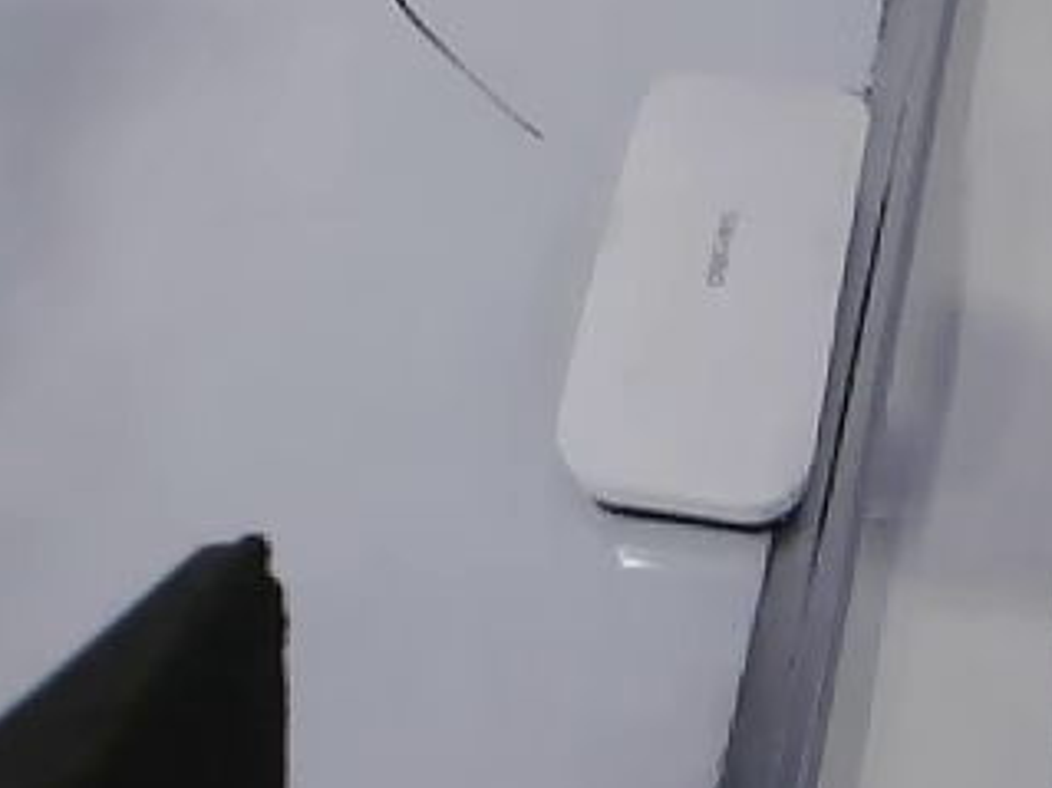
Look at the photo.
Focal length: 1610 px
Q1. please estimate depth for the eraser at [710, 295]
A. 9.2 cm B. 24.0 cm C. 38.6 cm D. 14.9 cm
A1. C

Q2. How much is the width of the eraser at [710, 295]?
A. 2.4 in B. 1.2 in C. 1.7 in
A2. A

